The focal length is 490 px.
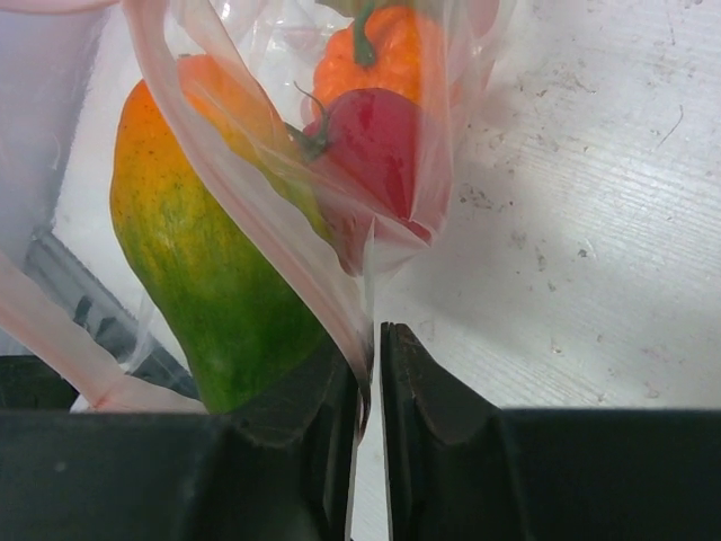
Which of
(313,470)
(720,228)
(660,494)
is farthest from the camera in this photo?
(720,228)

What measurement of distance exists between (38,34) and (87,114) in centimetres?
8.3

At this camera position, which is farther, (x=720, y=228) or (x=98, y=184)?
(x=98, y=184)

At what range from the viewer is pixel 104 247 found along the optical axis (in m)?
0.501

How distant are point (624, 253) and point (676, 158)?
0.156 feet

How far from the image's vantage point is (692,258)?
20.9 centimetres

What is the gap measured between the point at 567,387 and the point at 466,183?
0.120 meters

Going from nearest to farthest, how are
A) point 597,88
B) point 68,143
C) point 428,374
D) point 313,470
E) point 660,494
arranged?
point 660,494 → point 313,470 → point 428,374 → point 597,88 → point 68,143

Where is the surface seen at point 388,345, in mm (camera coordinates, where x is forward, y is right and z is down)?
(119, 7, 18)

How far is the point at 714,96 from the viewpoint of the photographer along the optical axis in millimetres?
206

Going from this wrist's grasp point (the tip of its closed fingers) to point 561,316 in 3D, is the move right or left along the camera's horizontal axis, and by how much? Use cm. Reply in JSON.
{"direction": "right", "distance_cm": 9.8}

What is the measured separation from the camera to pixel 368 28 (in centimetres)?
24.5

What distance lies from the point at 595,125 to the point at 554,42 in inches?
1.99

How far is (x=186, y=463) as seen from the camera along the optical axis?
0.032m

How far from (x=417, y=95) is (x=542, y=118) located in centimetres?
7.3

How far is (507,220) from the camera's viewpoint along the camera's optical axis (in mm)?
258

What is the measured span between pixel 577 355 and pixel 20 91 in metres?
0.575

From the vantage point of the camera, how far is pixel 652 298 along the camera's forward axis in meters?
0.217

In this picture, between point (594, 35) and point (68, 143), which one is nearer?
point (594, 35)

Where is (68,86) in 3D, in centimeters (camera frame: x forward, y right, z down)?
(53.3, -31.4, -19.8)

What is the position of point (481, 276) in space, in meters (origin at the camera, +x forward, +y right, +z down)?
(0.266, 0.067, 0.003)

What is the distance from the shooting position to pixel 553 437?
0.032m

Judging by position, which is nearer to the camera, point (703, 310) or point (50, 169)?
point (703, 310)

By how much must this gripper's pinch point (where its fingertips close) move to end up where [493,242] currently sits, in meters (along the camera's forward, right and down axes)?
(0.113, 0.069, -0.033)

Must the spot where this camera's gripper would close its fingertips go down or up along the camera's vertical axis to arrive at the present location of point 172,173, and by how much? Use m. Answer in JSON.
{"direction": "up", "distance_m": 0.045}

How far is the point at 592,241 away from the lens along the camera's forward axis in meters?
0.233

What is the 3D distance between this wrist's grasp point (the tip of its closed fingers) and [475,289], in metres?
0.134
